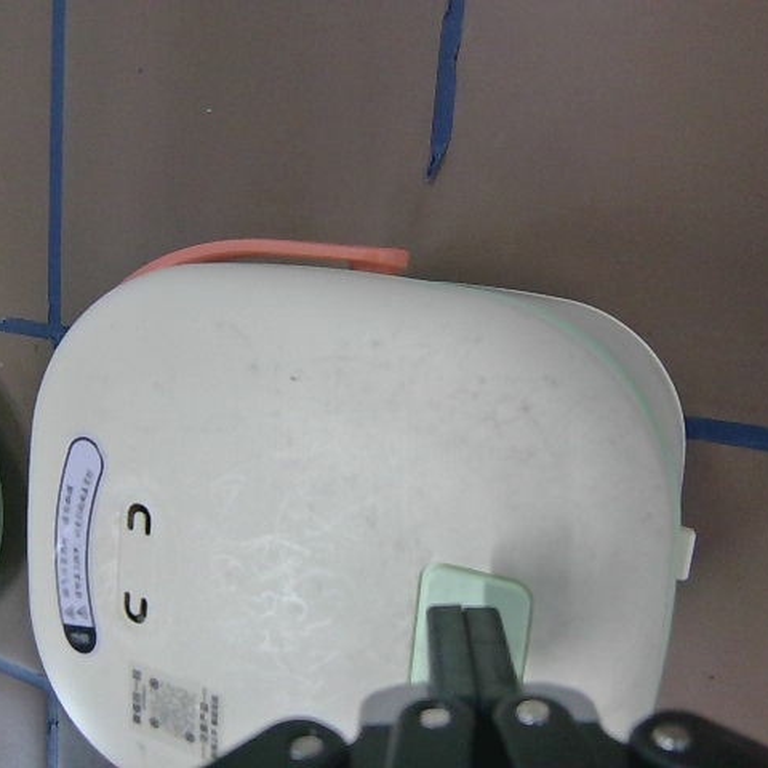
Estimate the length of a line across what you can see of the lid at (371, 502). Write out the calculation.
Physical size ≈ 18.3 cm
Edge pixels: (27, 527), (681, 481)
Apparent size = √((681 − 27)² + (527 − 481)²) = 656 px
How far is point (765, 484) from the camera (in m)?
0.310
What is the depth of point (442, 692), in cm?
12.3
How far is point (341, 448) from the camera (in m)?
0.175
